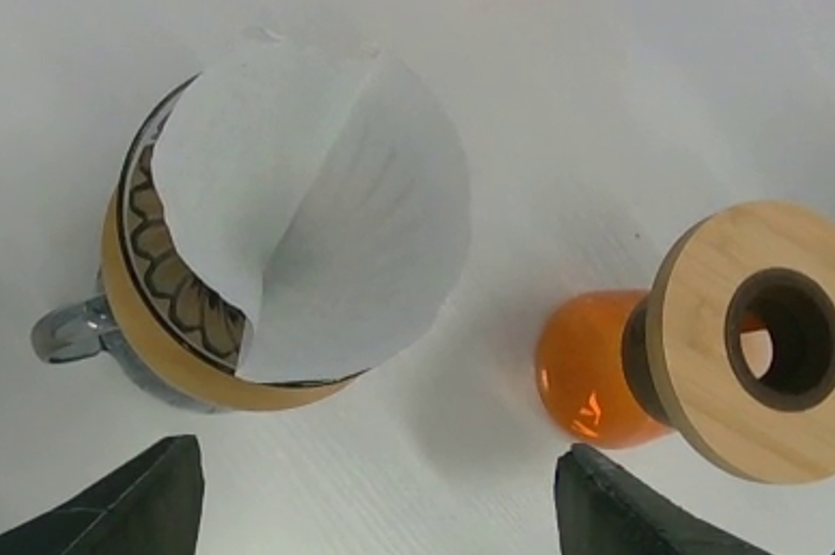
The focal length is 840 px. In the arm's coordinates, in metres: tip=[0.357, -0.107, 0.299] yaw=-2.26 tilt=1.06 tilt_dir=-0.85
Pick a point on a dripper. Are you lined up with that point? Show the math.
Dripper: pixel (153, 304)
Where the gripper would land if lowered vertically: (230, 489)
Gap right in the image ≈ -0.040 m
Gap up in the image ≈ 0.054 m
Image right, in the arm's axes = (cos(yaw), sin(yaw)) = (cos(-2.26), sin(-2.26)) = (-0.636, -0.772)
Image up, in the arm's axes = (-sin(yaw), cos(yaw)) = (0.772, -0.636)
Move = gap right × image right + gap up × image up = -0.040 × (-0.636, -0.772) + 0.054 × (0.772, -0.636) = (0.067, -0.003) m
Target = tip + move = (0.357, -0.107) + (0.067, -0.003) = (0.424, -0.110) m
Length of the move = √(0.067² + (-0.003)²) = 0.067 m
Lined up (within 0.02 m)? 0.067 ≥ 0.02, so no
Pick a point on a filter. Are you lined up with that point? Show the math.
Filter: pixel (317, 229)
Where the gripper would land if lowered vertically: (230, 489)
Gap right in the image ≈ 0.019 m
Gap up in the image ≈ 0.096 m
Image right, in the arm's axes = (cos(yaw), sin(yaw)) = (cos(-2.26), sin(-2.26)) = (-0.636, -0.772)
Image up, in the arm's axes = (-sin(yaw), cos(yaw)) = (0.772, -0.636)
Move = gap right × image right + gap up × image up = 0.019 × (-0.636, -0.772) + 0.096 × (0.772, -0.636) = (0.062, -0.076) m
Target = tip + move = (0.357, -0.107) + (0.062, -0.076) = (0.419, -0.183) m
Length of the move = √(0.062² + (-0.076)²) = 0.098 m
Lined up (within 0.02 m)? 0.098 ≥ 0.02, so no
